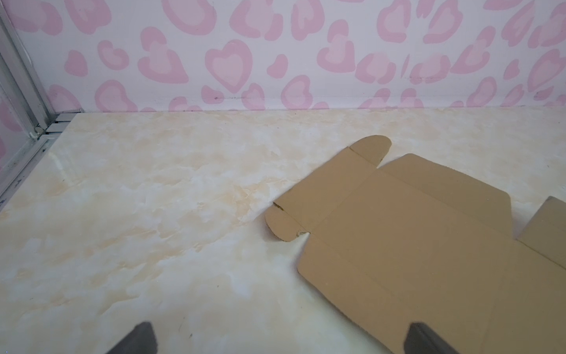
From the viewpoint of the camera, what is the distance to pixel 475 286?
0.758ft

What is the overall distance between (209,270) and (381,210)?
0.188 metres

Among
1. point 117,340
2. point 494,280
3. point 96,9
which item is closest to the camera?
point 117,340

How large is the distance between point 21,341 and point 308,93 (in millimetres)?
446

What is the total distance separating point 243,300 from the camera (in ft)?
0.677

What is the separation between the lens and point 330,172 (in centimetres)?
33.2

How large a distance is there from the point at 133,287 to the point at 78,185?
0.147 meters

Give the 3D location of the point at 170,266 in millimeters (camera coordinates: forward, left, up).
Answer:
(222, 96, -72)

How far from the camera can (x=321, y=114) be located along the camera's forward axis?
443mm

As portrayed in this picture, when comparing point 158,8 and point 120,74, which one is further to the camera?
point 120,74

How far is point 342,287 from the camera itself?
0.725 feet

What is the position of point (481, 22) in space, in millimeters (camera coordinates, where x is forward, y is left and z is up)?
(456, -333, 241)

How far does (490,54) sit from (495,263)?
1.351 feet

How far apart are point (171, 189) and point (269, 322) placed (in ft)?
0.565

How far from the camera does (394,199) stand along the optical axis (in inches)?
12.05

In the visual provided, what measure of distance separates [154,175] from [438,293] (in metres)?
0.309

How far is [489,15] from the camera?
0.452 m

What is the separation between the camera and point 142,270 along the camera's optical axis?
21.8 centimetres

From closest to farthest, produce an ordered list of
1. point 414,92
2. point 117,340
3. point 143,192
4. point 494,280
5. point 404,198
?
point 117,340, point 494,280, point 143,192, point 404,198, point 414,92

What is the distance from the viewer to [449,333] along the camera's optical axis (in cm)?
20.0

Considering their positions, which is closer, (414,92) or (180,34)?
(180,34)

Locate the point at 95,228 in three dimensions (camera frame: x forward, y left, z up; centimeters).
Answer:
(24.5, 17.6, -4.5)

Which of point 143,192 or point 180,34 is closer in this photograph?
point 143,192
